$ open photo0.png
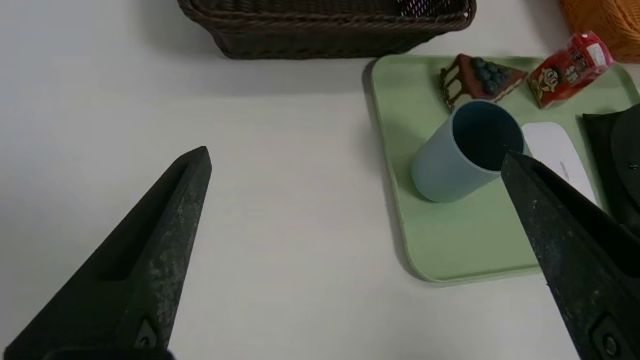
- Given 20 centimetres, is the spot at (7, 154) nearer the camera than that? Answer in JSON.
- {"estimate": false}
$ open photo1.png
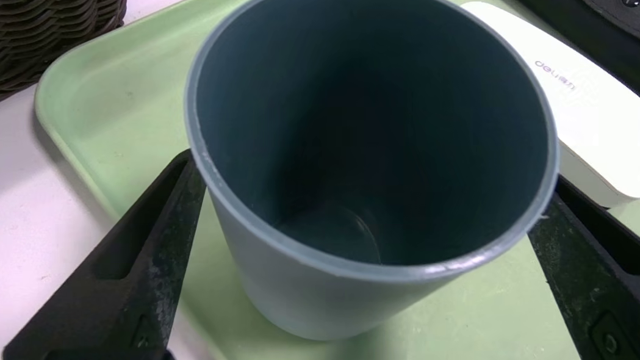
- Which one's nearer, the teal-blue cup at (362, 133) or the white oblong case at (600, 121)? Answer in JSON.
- {"estimate": "teal-blue cup"}
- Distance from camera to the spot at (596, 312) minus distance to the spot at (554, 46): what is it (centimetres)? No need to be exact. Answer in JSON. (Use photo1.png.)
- {"estimate_cm": -12}
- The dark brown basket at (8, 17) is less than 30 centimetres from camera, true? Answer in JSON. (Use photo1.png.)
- {"estimate": true}
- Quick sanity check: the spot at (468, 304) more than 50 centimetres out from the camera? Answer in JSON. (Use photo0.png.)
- {"estimate": false}
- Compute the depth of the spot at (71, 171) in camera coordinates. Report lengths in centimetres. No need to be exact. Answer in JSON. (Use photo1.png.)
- {"estimate_cm": 18}
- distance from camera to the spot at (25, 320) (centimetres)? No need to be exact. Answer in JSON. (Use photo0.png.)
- {"estimate_cm": 32}
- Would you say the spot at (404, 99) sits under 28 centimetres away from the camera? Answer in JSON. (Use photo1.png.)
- {"estimate": true}
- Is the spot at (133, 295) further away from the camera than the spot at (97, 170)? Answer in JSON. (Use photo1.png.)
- {"estimate": false}
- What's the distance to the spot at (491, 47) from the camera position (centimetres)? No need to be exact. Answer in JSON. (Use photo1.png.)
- {"estimate_cm": 9}
